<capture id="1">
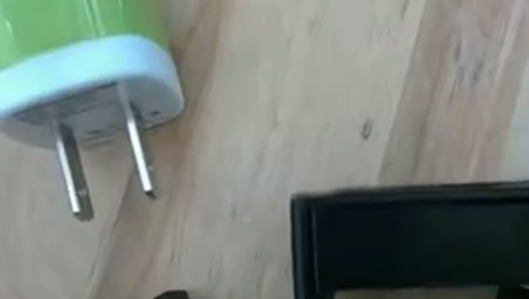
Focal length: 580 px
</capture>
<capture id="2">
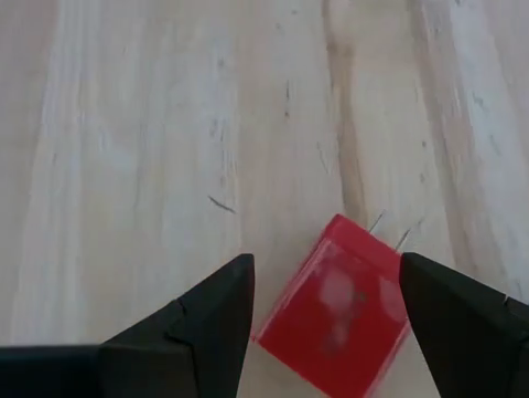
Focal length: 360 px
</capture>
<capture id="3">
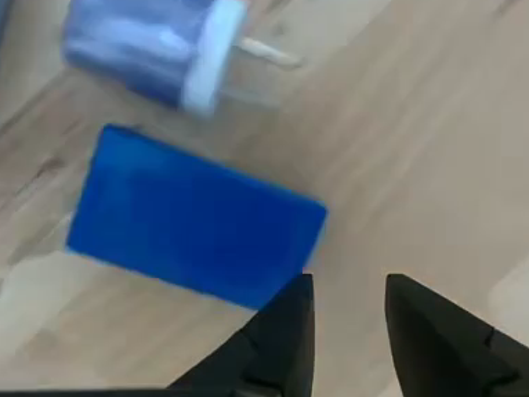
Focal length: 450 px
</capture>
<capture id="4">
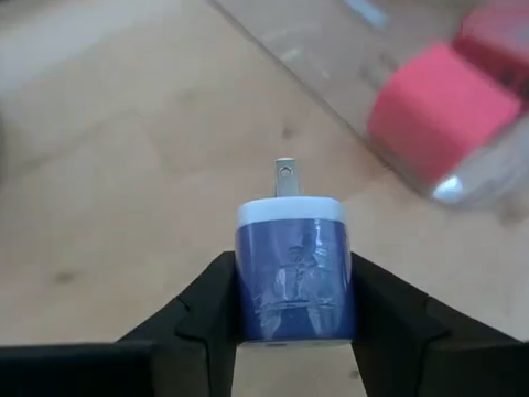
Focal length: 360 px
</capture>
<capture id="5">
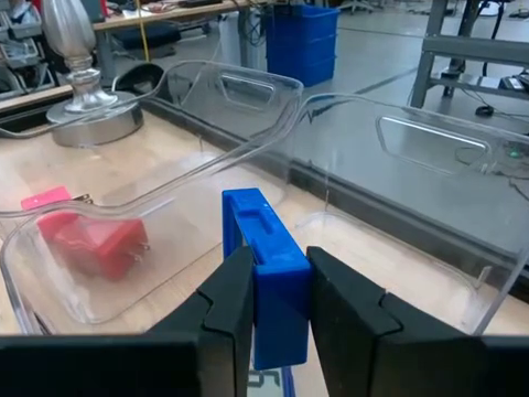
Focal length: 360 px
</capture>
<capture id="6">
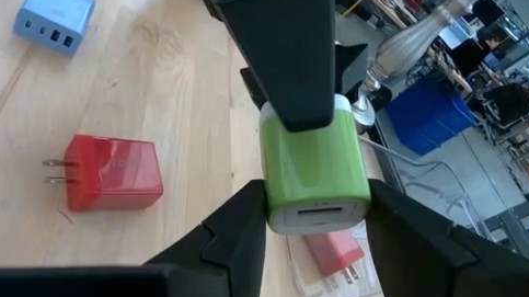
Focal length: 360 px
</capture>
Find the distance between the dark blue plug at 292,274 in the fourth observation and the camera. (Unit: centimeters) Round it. about 8 cm
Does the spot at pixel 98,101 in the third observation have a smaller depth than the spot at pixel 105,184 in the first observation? no
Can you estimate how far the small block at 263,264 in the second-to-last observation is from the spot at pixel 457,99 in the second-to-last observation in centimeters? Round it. about 300 cm
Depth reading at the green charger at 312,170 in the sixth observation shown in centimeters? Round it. about 9 cm
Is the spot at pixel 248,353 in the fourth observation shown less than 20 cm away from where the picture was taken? yes
